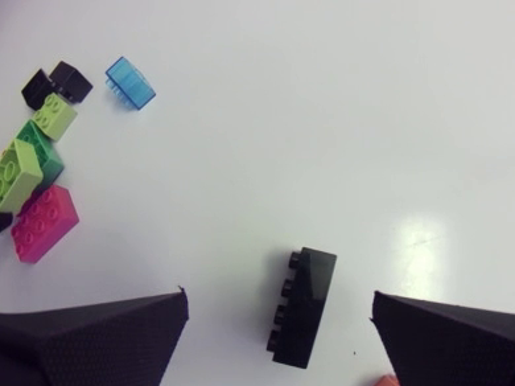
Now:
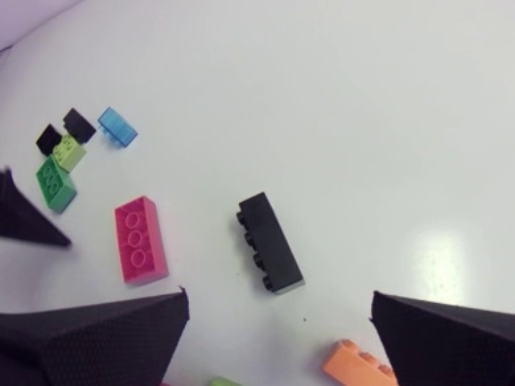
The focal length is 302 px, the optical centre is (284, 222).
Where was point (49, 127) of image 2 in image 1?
[39, 73]
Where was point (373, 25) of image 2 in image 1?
[442, 18]
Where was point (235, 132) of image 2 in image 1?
[287, 115]
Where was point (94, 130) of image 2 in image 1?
[92, 87]
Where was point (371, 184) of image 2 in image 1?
[438, 208]
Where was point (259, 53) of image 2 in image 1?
[317, 20]
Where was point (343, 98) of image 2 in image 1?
[415, 98]
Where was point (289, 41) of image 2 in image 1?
[353, 14]
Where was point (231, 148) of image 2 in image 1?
[282, 135]
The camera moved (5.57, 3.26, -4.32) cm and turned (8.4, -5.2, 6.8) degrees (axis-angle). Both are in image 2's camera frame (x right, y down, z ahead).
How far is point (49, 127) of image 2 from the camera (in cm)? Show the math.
Same point in image 1: (39, 73)
Lens distortion: too large to triangulate
Estimated depth ≈ 27.1 cm
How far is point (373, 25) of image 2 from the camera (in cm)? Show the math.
Same point in image 1: (442, 18)
Lens distortion: too large to triangulate
Estimated depth ≈ 27.7 cm
